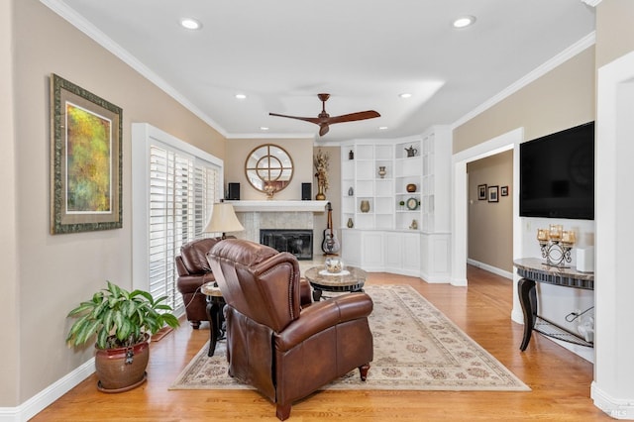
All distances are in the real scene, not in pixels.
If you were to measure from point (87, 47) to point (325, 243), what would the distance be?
508 centimetres

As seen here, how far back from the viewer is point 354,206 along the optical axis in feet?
23.8

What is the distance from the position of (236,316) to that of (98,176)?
1585mm

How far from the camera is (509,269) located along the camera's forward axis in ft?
20.9

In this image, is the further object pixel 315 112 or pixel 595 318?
pixel 315 112

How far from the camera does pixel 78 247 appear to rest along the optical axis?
8.32 ft

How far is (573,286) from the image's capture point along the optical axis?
2.57 meters

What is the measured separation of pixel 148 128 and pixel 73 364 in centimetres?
209

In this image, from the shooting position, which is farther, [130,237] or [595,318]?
[130,237]

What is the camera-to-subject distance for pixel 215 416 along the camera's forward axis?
2.15 meters

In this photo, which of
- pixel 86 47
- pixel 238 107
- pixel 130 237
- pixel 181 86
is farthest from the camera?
pixel 238 107

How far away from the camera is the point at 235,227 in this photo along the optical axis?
3.38 m

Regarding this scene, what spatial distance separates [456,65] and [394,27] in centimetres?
104

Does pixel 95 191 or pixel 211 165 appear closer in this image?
pixel 95 191

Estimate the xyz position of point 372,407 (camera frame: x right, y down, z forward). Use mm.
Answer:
(369, 1298, 2236)

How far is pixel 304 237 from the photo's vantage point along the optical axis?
650 cm

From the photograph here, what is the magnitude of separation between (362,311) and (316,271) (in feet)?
5.57

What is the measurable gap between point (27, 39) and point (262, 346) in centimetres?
242

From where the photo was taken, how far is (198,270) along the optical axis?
12.0ft

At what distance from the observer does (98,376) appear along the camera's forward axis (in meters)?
2.43

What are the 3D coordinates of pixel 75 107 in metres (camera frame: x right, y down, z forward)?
(-1.75, -0.75, 2.46)

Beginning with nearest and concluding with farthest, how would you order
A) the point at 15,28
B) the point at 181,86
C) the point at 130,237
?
the point at 15,28 → the point at 130,237 → the point at 181,86

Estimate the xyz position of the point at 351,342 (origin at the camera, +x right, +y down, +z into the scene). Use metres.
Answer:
(0.24, 0.92, 2.38)
